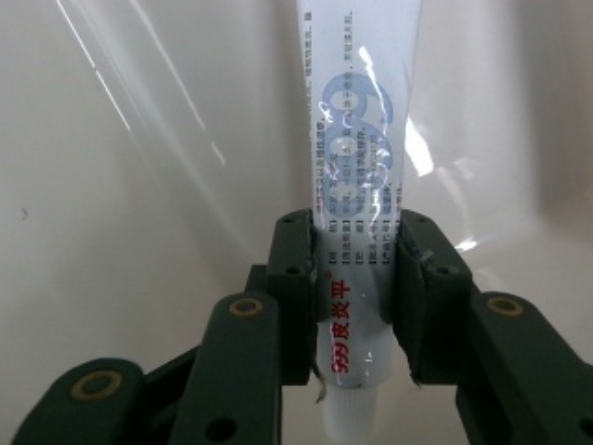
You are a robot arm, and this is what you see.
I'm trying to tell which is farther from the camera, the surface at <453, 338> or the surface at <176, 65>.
the surface at <176, 65>

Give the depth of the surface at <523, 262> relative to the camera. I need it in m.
about 0.150 m

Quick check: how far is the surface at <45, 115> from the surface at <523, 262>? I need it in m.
about 0.177 m

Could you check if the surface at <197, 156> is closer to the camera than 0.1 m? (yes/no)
no

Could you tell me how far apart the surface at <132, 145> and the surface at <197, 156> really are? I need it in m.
about 0.022 m

